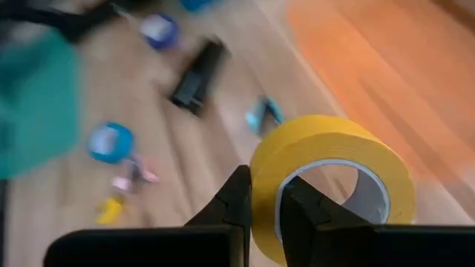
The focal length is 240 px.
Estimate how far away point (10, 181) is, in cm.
43.2
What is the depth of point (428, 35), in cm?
29.7
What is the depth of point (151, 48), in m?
0.45
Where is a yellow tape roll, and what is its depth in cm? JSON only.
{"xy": [315, 138], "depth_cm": 8.6}
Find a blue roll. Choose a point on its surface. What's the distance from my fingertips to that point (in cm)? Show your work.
Where the fingertips would meet: pixel (265, 174), depth ≈ 10.9 cm
Blue roll: pixel (111, 144), depth ≈ 36.5 cm
Ahead = object depth - fingertip depth = 36.5 - 10.9 = 25.6 cm
Right of the fingertips ≈ -20.9 cm
Down from the fingertips ≈ -0.3 cm
Straight-line distance = √(ahead² + right² + down²) = √(25.6² + (-20.9)² + (-0.3)²) = 33.0 cm
